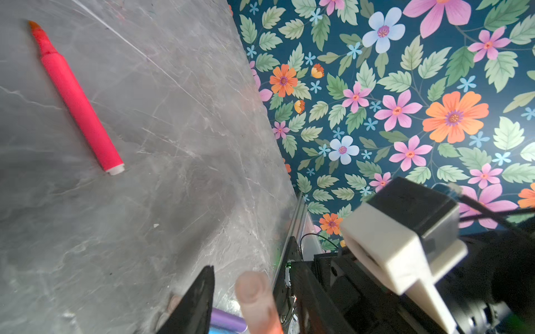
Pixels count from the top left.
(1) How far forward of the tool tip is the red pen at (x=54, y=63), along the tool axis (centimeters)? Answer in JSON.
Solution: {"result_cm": 10.8}
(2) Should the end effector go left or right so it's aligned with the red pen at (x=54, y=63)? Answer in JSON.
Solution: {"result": "left"}
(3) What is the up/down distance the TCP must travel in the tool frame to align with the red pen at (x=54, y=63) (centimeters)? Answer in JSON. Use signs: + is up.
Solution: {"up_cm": 9.2}
